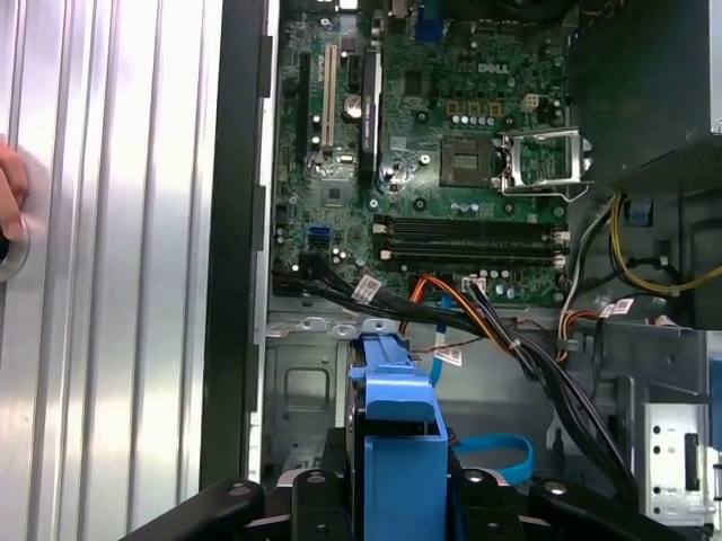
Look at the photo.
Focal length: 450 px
Input: What's the depth of the point at (361, 234) in this frame?
A) 36.9 cm
B) 4.3 cm
C) 8.9 cm
D) 18.1 cm
Output: A) 36.9 cm
Input: For this image, determine the depth of the point at (354, 281).
A) 36.7 cm
B) 61.1 cm
C) 102.0 cm
Output: A) 36.7 cm
Input: Report the point-to-point distance between the point at (458, 379) and the point at (301, 511).
A) 30.4 cm
B) 10.8 cm
C) 18.2 cm
D) 51.0 cm
Output: A) 30.4 cm
Input: Give me the range from the camera to the point at (633, 109).
A) 73.6 cm
B) 47.2 cm
C) 30.3 cm
D) 114.7 cm
Output: C) 30.3 cm
Input: What's the distance from my viewpoint to the point at (458, 379)?
A) 84.4 cm
B) 38.4 cm
Output: B) 38.4 cm
Input: Say the depth of the point at (301, 511).
A) 9.9 cm
B) 14.5 cm
C) 21.2 cm
D) 31.2 cm
Output: A) 9.9 cm
Input: Taking depth into account, what's the distance between the point at (361, 234) and the point at (481, 280)?
A) 5.8 cm
B) 3.3 cm
C) 10.2 cm
D) 1.9 cm
Output: C) 10.2 cm
